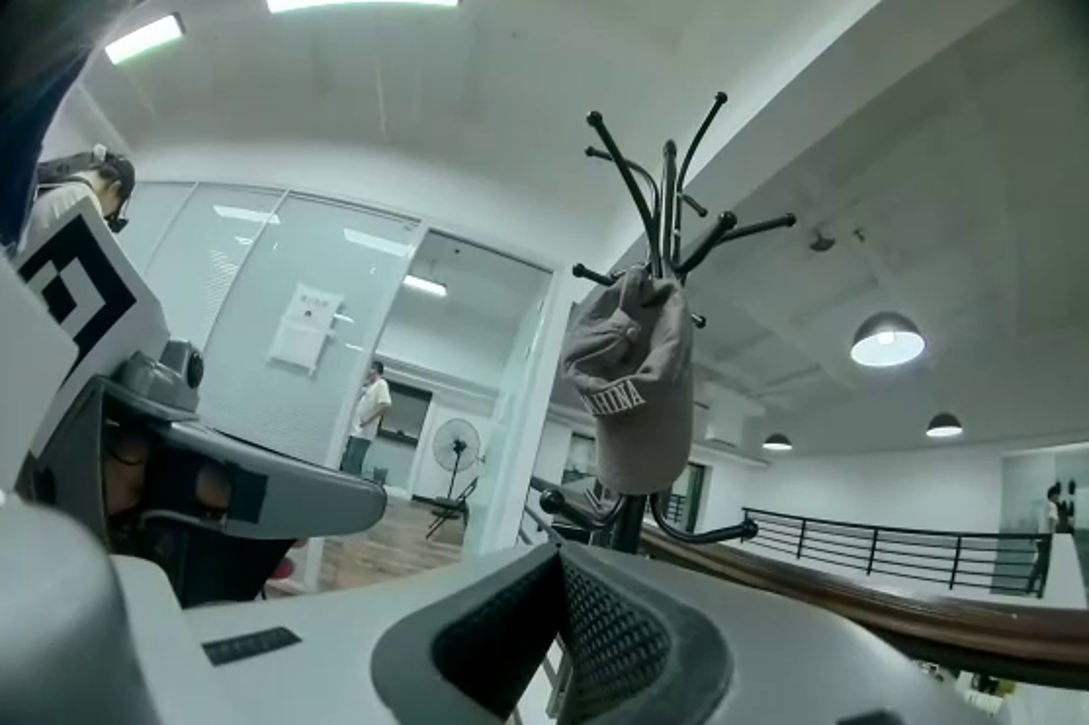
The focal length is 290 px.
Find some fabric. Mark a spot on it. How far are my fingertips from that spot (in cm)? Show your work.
Where the fingertips would meet: at (539, 537), depth ≈ 10.7 cm
Fabric: at (628, 339), depth ≈ 30.1 cm
Ahead = object depth - fingertip depth = 30.1 - 10.7 = 19.4 cm
Right of the fingertips ≈ 8.1 cm
Down from the fingertips ≈ -11.6 cm
Distance = sqrt(ahead^2 + right^2 + down^2) = sqrt(19.4^2 + 8.1^2 + (-11.6)^2) = 24.0 cm
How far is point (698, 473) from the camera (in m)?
5.76
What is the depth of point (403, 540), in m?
2.58
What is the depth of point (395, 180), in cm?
162.1
